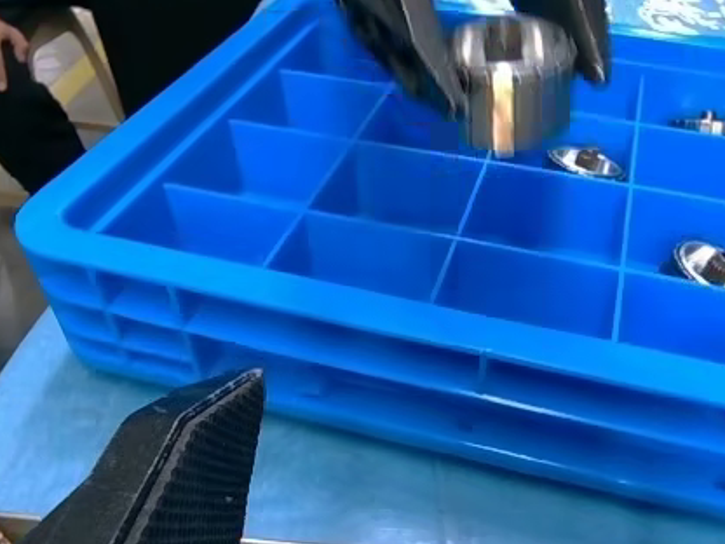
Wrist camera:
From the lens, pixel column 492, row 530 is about 17.8 centimetres away.
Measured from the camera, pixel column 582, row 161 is 26.5 centimetres away.
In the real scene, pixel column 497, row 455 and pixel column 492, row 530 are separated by 2.0 centimetres, point to point.
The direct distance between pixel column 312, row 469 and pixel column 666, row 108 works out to 21.4 centimetres.
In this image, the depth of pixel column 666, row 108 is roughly 28.8 centimetres.
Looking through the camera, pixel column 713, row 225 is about 22.8 centimetres away.
